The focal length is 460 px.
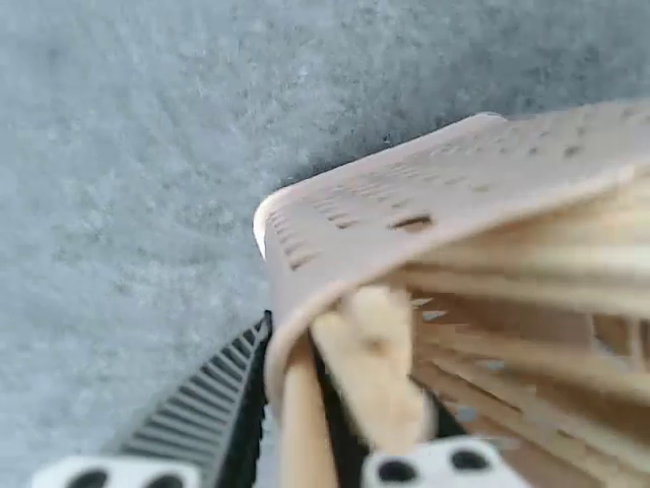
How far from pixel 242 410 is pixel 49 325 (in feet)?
0.635

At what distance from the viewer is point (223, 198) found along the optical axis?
22.9 cm

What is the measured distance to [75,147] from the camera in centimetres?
22.5

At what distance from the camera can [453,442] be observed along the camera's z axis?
0.247 ft

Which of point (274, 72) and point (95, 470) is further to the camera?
point (274, 72)

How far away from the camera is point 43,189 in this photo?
0.229 metres

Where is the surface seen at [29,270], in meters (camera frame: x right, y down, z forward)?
(-0.144, 0.016, 0.235)

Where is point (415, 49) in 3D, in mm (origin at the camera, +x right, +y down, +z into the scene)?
(49, -91, 222)

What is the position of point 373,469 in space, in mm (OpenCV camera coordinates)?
(9, 35, 70)

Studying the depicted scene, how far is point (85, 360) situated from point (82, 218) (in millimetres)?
75

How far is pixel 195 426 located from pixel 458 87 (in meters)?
0.200

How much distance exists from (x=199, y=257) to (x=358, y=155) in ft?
0.311

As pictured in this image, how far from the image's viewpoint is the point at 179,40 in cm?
21.7

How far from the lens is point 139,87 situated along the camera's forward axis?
221 millimetres

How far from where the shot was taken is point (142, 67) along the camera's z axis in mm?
219

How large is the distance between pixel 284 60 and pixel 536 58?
0.398ft

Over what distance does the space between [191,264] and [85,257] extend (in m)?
0.053

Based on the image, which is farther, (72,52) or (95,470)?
(72,52)

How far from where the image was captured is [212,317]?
23.9cm

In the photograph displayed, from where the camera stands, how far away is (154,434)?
0.083 metres

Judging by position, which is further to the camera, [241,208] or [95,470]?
[241,208]
